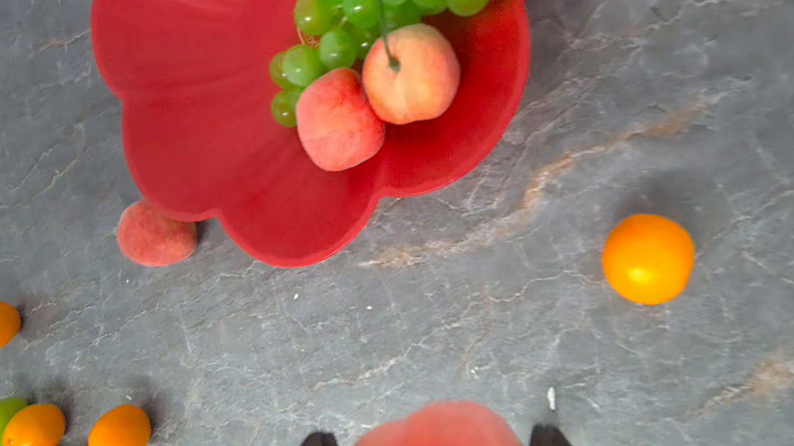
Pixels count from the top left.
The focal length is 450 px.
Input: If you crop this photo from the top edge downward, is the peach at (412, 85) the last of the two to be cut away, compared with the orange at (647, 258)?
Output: no
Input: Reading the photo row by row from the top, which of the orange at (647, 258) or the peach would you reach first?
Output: the peach
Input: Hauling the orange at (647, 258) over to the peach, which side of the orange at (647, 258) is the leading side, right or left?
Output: left
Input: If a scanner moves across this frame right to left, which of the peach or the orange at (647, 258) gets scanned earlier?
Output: the orange
